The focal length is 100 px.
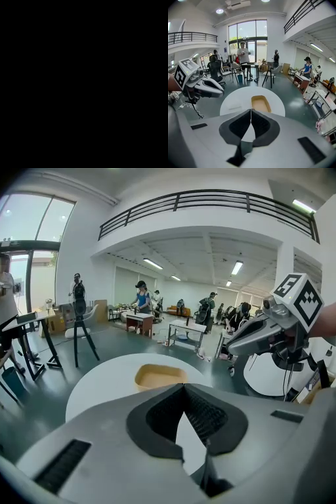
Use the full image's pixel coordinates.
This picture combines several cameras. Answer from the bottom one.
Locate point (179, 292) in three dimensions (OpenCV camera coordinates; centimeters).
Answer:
(57.6, -237.0, 499.1)

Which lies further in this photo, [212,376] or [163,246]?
[163,246]

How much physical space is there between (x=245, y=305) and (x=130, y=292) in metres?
5.34

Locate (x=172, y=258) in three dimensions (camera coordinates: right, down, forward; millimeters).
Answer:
(120, -3148, 3406)

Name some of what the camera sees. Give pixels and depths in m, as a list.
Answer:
- container (159, 376): 0.368 m
- point (184, 387): 0.098 m

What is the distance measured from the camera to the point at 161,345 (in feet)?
7.02

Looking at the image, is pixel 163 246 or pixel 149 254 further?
pixel 149 254

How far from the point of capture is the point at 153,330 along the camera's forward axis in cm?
380.7

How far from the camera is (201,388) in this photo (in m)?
0.09

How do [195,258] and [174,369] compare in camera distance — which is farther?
[195,258]

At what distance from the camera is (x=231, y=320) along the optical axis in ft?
6.15

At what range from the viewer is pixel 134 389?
0.31m

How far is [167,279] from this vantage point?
5.05 metres

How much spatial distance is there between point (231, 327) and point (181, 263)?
12.028 ft

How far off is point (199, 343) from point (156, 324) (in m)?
3.02

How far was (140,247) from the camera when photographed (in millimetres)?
2611

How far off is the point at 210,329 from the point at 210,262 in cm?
266.4

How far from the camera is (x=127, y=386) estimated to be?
316mm
